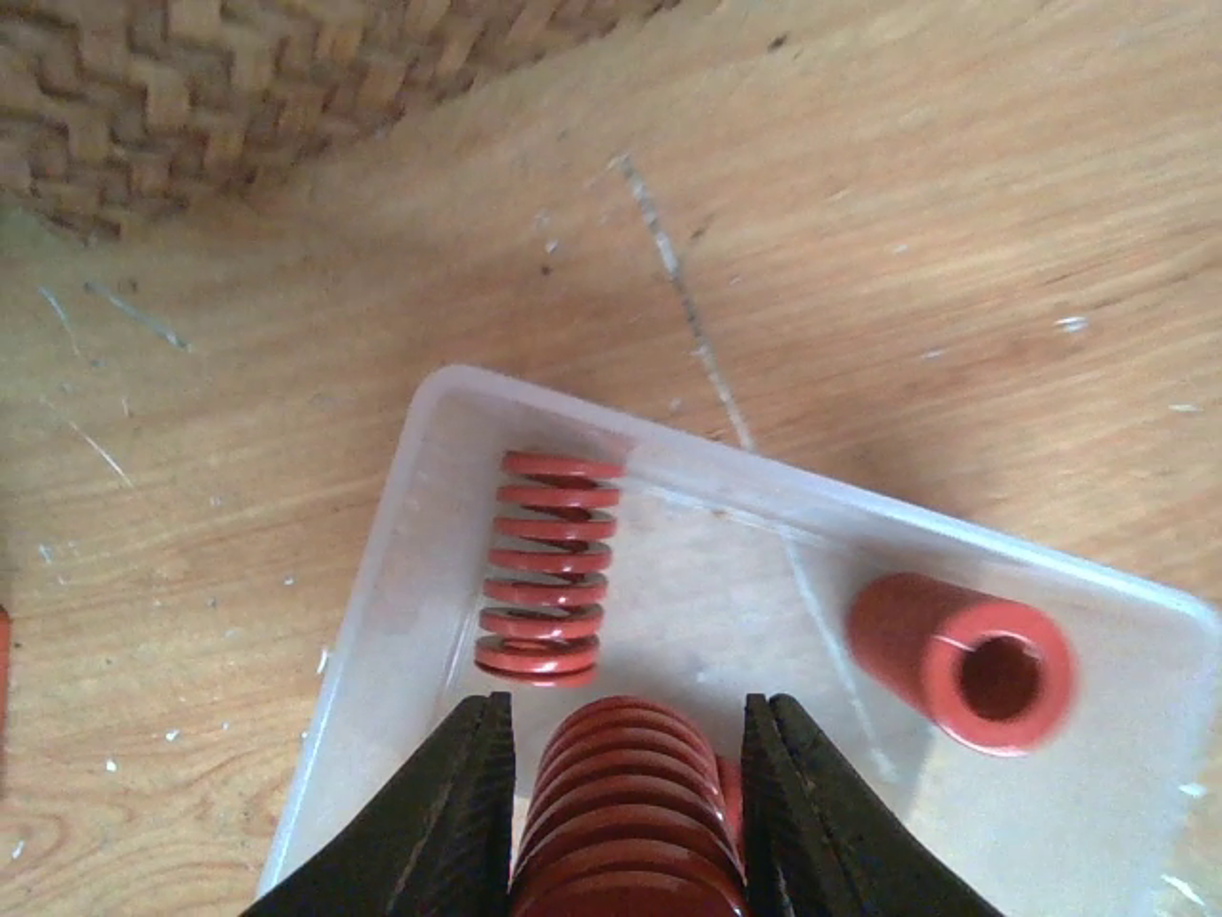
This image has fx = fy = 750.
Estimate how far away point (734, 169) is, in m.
0.197
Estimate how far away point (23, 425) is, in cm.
20.0
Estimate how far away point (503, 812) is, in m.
0.085
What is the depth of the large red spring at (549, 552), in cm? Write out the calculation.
Real size ~ 5.1 cm
Opposite edges: (531, 682), (564, 457)
Size in the image = sqrt((564 - 531)**2 + (682 - 457)**2) = 227 px
Depth = focal length * real size / size in the image = 750 * 5.1 / 227 = 16.9 cm
